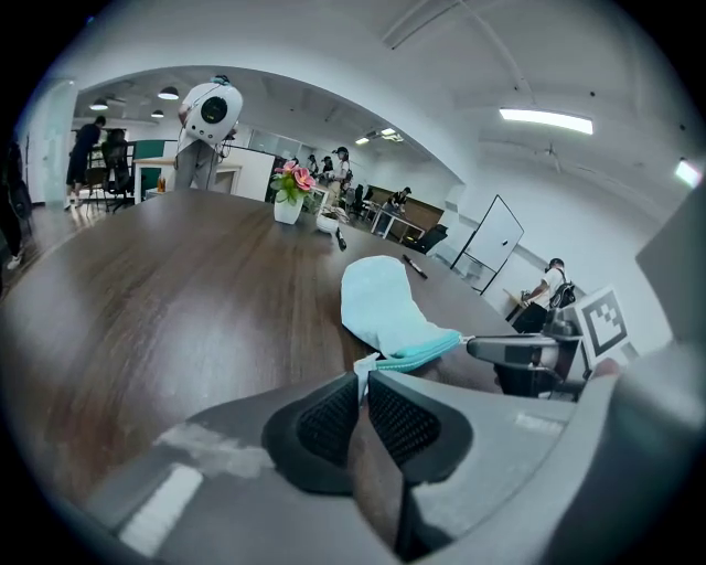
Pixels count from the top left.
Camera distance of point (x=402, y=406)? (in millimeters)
Roughly 72 mm from the viewpoint.
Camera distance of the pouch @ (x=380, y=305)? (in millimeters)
Roughly 206 mm from the viewpoint.
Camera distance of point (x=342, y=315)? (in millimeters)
Roughly 199 mm from the viewpoint.
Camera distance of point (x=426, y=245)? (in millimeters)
Roughly 3171 mm from the viewpoint.
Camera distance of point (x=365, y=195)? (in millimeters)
Roughly 5201 mm from the viewpoint.
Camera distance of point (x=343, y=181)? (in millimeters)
Roughly 2564 mm from the viewpoint.
